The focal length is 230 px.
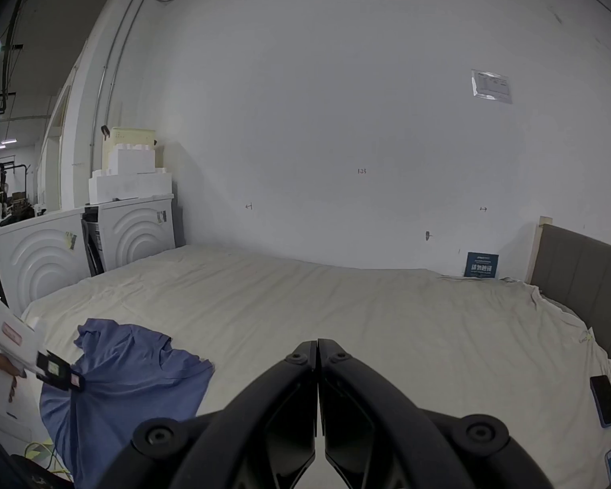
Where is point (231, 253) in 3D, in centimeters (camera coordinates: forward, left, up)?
(125.8, 42.6, -5.2)

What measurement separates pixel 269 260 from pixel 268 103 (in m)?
0.87

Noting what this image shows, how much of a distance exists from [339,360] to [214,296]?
74.3 centimetres

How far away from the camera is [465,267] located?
3.038 ft

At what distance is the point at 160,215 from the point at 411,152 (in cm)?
152.4

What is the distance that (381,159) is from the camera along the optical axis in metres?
0.98

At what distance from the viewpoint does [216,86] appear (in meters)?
1.21

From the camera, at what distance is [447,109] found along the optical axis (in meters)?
0.80

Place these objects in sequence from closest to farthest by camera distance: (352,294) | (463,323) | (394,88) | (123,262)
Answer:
(463,323)
(352,294)
(394,88)
(123,262)

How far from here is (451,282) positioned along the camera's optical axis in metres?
0.83

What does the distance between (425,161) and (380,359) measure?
2.874 feet

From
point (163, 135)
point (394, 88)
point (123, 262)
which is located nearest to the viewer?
point (394, 88)

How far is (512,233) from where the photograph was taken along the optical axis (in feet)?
2.61

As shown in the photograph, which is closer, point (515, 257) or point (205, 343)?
point (205, 343)

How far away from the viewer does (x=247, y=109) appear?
1.17 m

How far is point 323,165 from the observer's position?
3.561 feet

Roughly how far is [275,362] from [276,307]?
0.24 m

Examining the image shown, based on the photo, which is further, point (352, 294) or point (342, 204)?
point (342, 204)

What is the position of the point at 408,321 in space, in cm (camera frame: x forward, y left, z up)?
(58.2, -29.4, -22.4)

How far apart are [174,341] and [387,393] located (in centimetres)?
59.8

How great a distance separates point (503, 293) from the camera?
26.01 inches

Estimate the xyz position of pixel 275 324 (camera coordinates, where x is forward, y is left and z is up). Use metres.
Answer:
(0.596, 0.083, -0.220)

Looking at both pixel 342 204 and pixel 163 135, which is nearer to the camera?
pixel 342 204
